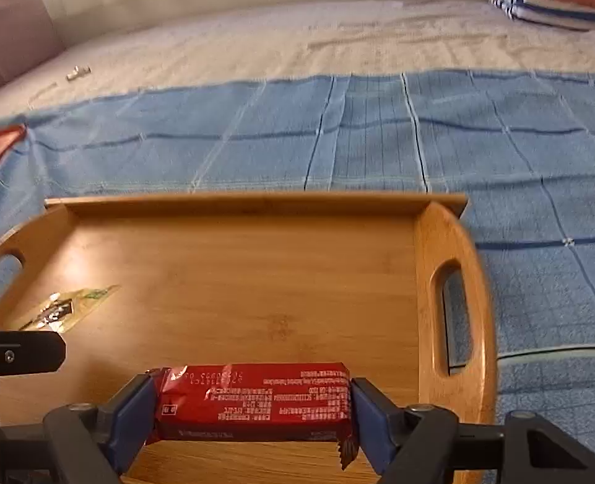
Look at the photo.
1. How far does the camera sit from the spot at (359, 392)?
(a) 8.3 inches
(b) 1.6 inches
(c) 4.8 inches
(d) 2.8 inches
c
2. Tell me by how much the spot at (465, 2) is farther from the camera than the spot at (341, 427).
(a) 89.4 inches
(b) 42.9 inches
(c) 186.3 inches
b
3. how about the red snack bar at (254, 401), is it farther than 10 inches from the camera
(a) No
(b) Yes
a
4. In this picture, how far from the camera is the spot at (529, 299)?
(a) 22.8 inches
(b) 15.5 inches
(c) 10.5 inches
c
5. Which of the spot at (252, 388) or the spot at (438, 213) is the shorter distance from the camera?
(a) the spot at (438, 213)
(b) the spot at (252, 388)
b
